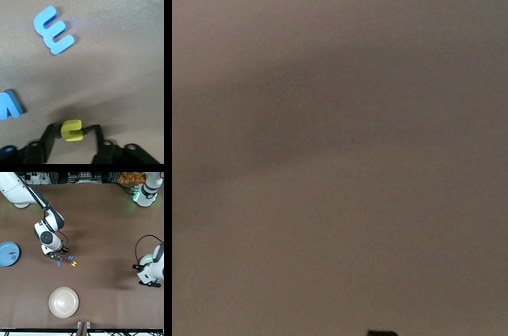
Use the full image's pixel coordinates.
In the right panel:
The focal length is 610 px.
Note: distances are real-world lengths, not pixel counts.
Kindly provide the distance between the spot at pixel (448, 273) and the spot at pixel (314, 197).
7.3 cm.
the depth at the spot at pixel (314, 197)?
25.6 cm.
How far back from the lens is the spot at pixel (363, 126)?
24.5 cm.
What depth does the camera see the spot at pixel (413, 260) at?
27.9 cm.
